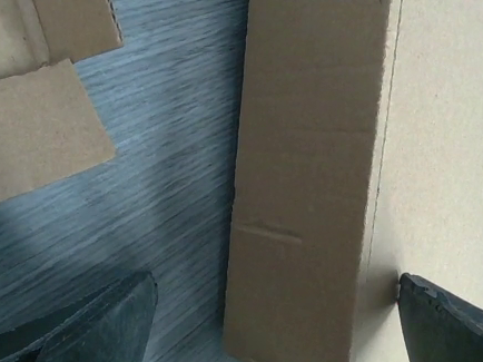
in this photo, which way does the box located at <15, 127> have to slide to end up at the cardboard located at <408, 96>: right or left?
right
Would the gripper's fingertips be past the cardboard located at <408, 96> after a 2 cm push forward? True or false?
False.
